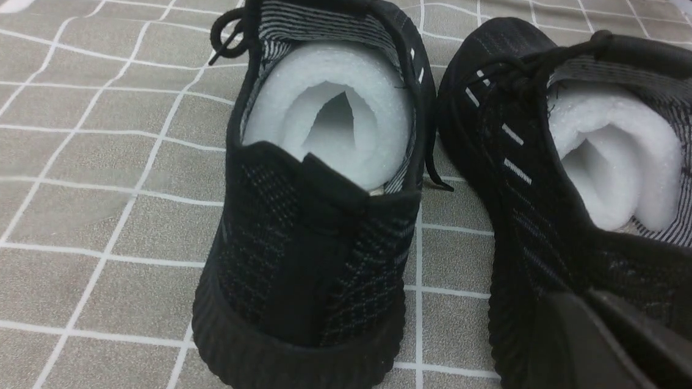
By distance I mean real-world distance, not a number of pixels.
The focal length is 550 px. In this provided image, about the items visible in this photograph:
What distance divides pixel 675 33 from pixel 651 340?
1.502ft

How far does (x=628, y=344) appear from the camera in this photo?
0.309ft

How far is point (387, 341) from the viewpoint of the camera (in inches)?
8.29

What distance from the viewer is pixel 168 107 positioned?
0.332 meters

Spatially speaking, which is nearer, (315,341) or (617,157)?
(315,341)

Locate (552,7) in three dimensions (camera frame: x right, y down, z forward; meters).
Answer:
(0.178, -0.162, 0.472)

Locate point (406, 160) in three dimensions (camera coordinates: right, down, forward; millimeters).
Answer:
(26, -15, 231)

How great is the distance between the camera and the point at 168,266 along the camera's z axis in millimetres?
253

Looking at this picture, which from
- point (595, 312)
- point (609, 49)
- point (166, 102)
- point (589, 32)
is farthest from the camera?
point (589, 32)

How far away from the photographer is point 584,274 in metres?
0.176

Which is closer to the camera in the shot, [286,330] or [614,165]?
[286,330]

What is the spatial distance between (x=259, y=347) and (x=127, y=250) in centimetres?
9.7

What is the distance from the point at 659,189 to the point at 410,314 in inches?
4.77

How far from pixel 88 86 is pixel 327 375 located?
244mm

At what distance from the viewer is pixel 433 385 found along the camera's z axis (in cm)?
22.1

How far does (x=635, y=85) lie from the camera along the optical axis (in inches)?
8.34

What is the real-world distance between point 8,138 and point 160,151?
8.1 centimetres

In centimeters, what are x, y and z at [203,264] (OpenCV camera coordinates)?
(-6.5, 3.2, 25.5)

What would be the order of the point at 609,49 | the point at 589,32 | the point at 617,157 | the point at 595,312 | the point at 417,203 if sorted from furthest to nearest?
1. the point at 589,32
2. the point at 617,157
3. the point at 609,49
4. the point at 417,203
5. the point at 595,312

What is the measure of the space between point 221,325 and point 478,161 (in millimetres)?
151

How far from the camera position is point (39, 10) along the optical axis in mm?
403

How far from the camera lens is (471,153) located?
0.941 ft
